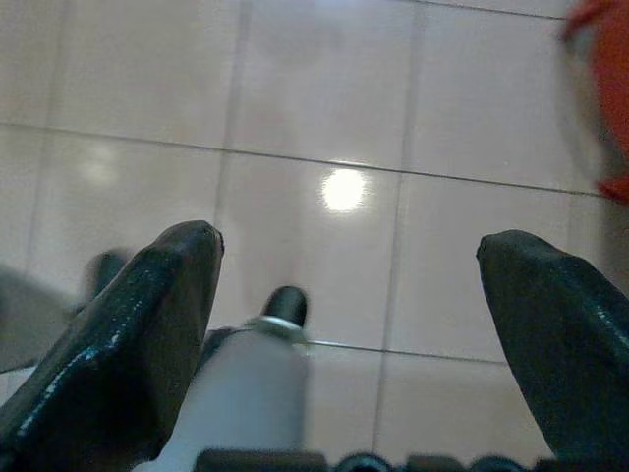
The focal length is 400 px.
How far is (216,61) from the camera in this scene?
66.0 centimetres

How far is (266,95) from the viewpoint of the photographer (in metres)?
0.659

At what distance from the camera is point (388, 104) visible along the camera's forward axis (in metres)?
0.667

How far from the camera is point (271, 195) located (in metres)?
0.649

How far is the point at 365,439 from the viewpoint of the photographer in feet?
2.055

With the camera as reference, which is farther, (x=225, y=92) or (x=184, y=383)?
(x=225, y=92)

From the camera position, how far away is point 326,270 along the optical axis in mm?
645

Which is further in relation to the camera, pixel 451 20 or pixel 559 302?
pixel 451 20

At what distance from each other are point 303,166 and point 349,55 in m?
0.205

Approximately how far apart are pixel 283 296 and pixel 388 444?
28.9 cm

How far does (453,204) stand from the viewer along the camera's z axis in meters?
0.661

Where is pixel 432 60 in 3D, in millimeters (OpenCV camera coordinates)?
(201, -291, 677)

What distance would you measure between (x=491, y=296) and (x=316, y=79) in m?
0.629

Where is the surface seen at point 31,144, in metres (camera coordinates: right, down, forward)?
(-0.453, -0.140, 0.637)

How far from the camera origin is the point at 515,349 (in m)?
0.087

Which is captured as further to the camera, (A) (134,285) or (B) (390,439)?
(B) (390,439)

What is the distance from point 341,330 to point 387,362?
0.090m

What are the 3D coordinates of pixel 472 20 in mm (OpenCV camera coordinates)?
(272, -365, 686)

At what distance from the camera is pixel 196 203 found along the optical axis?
0.642 metres

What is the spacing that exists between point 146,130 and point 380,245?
1.392 feet

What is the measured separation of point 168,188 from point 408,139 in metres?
0.402
